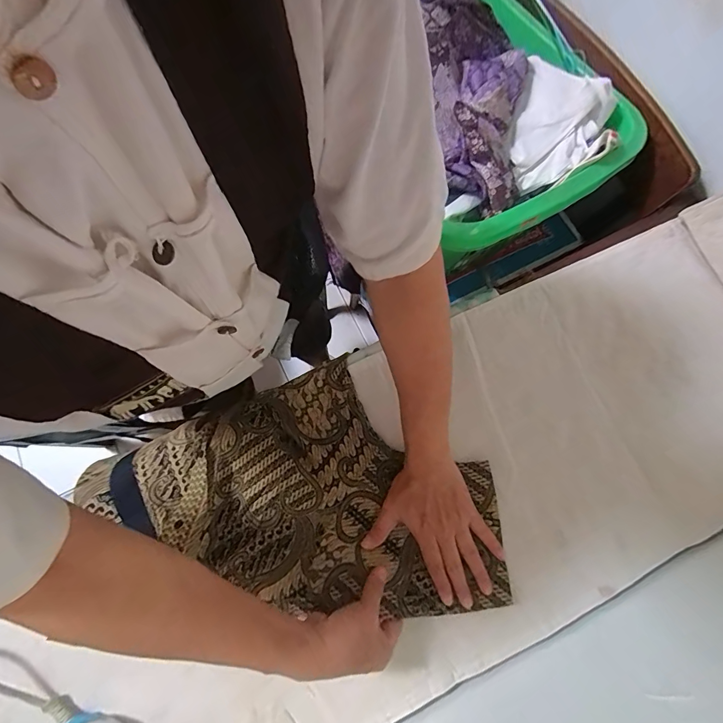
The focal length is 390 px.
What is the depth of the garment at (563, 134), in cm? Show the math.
Opposite edges: (533, 55), (533, 192)
Real span ≈ 20.2 cm
Apparent span = 192 - 55 = 137 px
Depth = focal length * real span / apparent span = 390 * 20.2 / 137 = 57.5 cm
